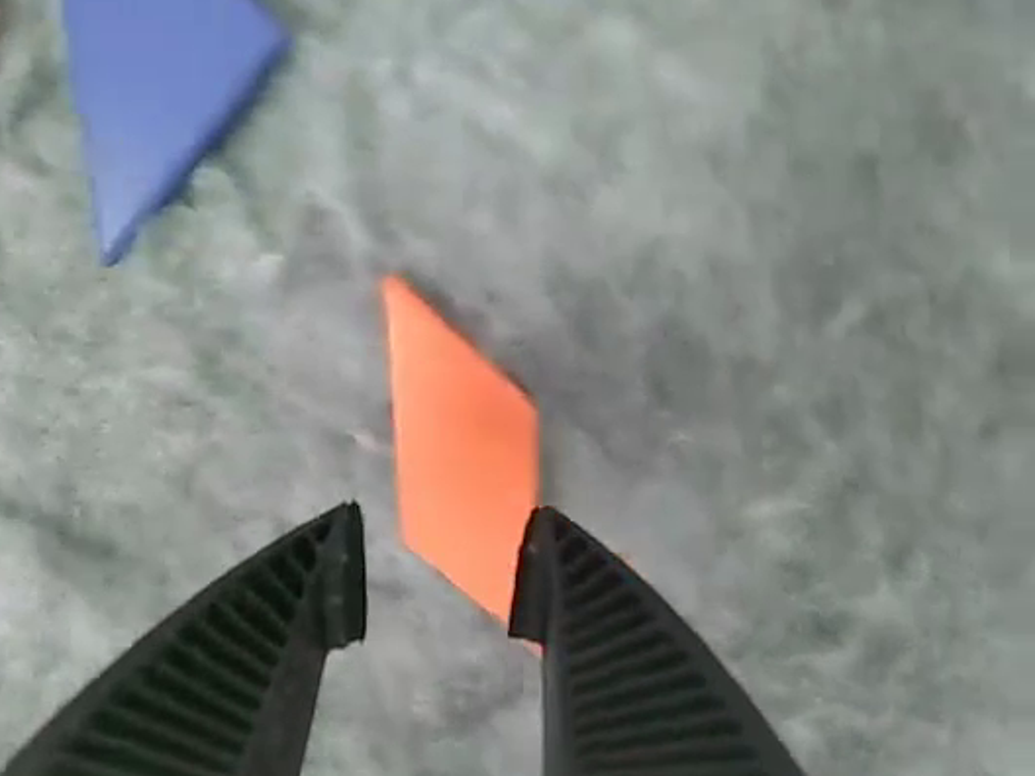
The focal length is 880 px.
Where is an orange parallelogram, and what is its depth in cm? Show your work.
Pixel: (463, 443)
Opposite edges: (395, 453), (540, 442)
Apparent size = sqrt((540 - 395)**2 + (453 - 442)**2) = 145 px
Physical size ~ 2.6 cm
Distance from the camera = focal length * physical size / apparent size = 880 * 2.6 / 145 = 15.8 cm
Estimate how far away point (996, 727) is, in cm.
18.7
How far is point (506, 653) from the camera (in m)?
0.177
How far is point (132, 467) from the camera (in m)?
0.163
